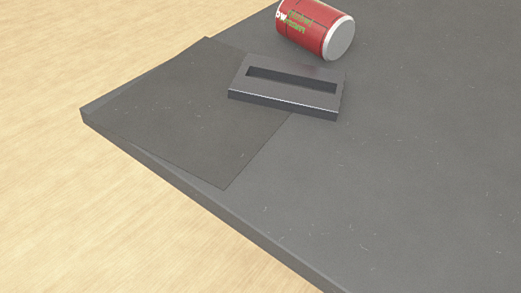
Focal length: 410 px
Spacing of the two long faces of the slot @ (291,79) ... 3 cm
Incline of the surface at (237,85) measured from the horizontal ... 1 deg
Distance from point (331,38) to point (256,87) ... 14 cm
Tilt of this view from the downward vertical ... 46 deg
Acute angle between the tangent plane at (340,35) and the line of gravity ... 0 deg
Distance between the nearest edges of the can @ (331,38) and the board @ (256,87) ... 3 cm
